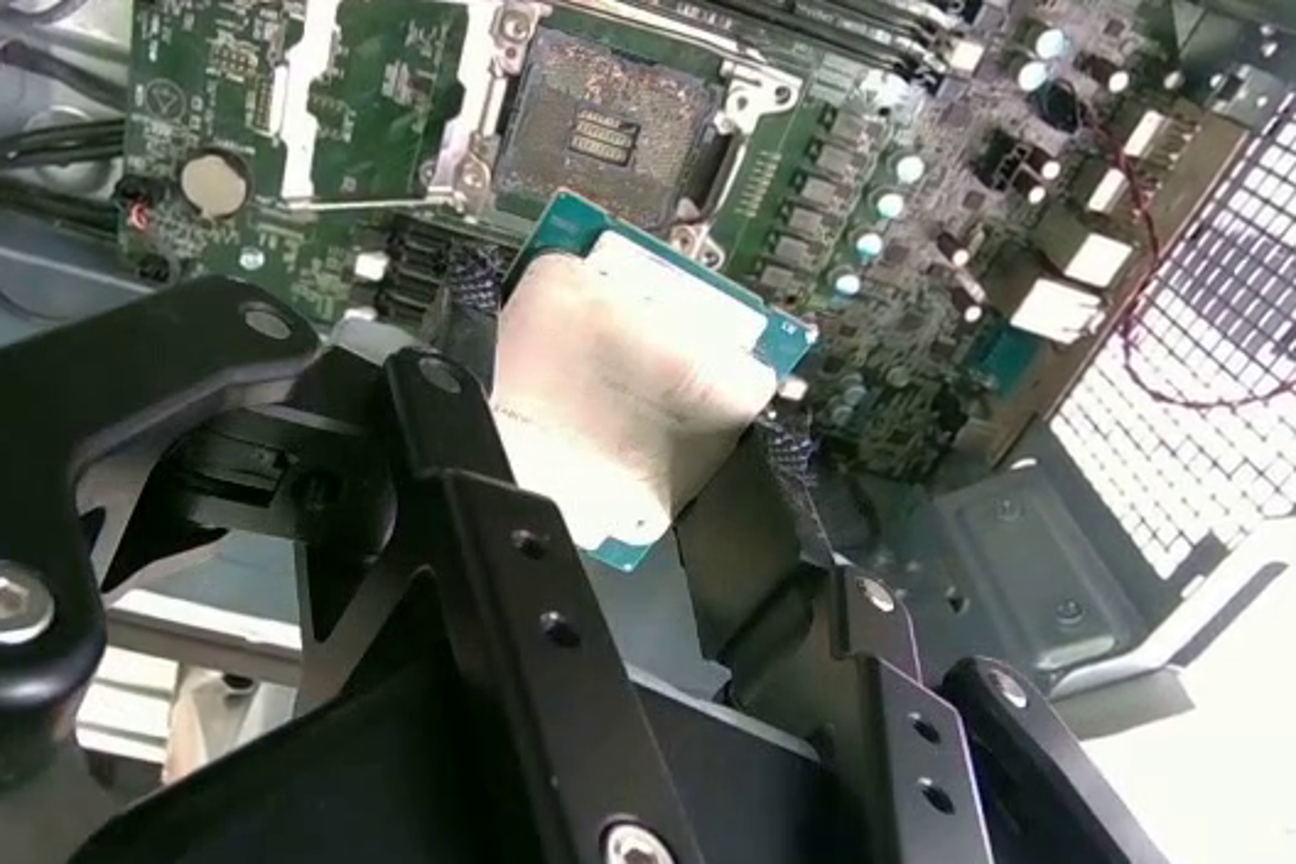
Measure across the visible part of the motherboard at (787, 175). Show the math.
True size ~ 31.6 cm
Endpoints: (126, 175), (1157, 175)
Apparent size = 1157 - 126 = 1031 px
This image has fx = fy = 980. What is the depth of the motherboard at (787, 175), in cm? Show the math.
Depth = focal length * true size / apparent size = 980 * 31.6 / 1031 = 30.0 cm
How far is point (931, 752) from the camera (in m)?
0.09
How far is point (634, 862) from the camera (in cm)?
6.4
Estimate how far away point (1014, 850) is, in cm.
10.1
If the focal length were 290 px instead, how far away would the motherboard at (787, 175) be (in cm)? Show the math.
Depth = focal length * true size / apparent size = 290 * 31.6 / 1031 = 8.9 cm
